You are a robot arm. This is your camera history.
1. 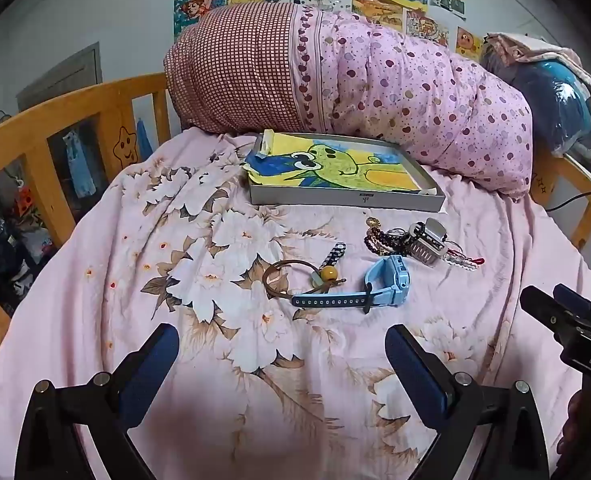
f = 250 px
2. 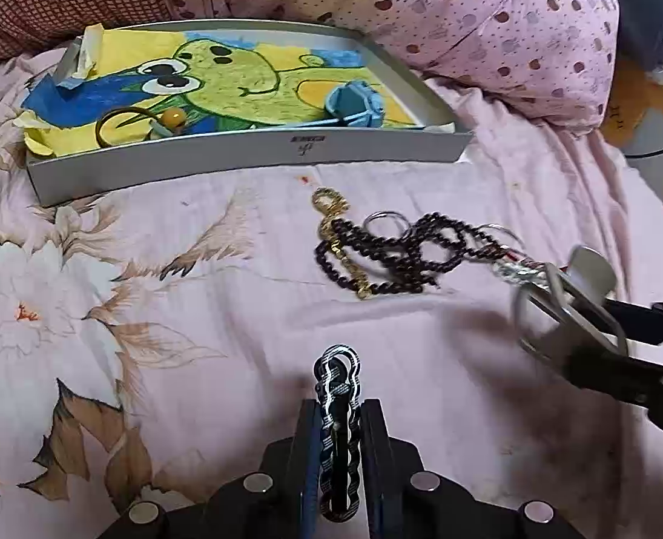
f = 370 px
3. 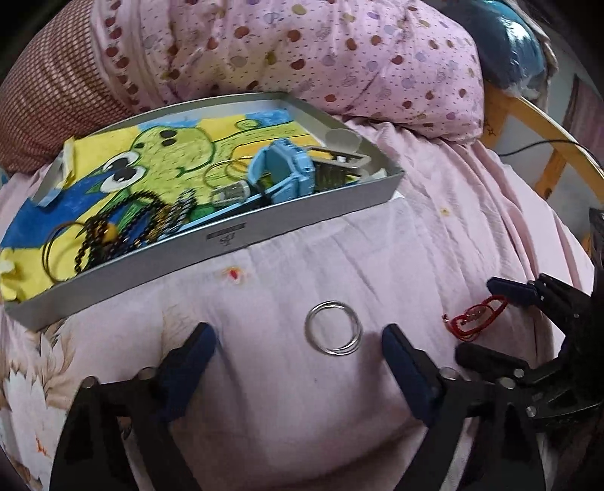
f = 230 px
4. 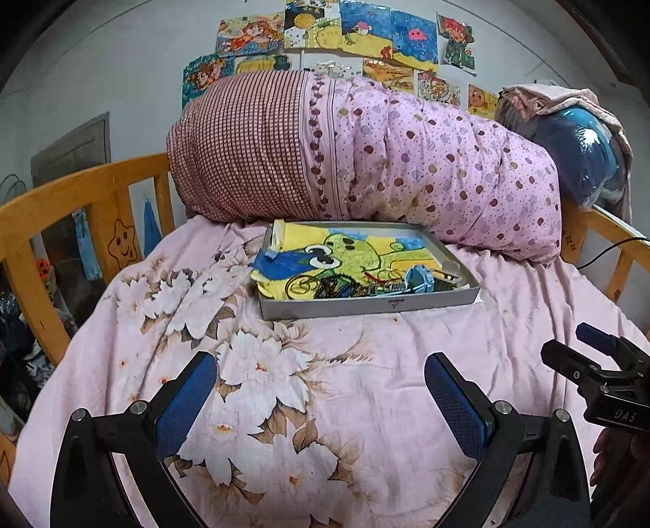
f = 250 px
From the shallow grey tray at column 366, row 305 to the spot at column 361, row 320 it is 22 mm.
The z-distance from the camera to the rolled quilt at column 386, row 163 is 453 mm.
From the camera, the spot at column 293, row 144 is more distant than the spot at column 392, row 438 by 253 mm.
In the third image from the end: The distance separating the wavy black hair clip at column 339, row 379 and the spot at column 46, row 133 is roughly 247 mm.
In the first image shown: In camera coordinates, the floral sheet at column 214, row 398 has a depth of 157 mm.
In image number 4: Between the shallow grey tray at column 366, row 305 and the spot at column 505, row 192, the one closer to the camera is the shallow grey tray at column 366, row 305.
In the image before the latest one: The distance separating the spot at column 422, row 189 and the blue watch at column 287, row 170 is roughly 163 mm.
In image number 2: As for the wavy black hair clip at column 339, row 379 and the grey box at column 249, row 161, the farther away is the grey box.
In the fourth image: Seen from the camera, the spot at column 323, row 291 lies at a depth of 354 mm.
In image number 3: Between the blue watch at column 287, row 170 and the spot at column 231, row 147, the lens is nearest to the blue watch at column 287, row 170.
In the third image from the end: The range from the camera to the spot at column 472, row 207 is 279 mm.
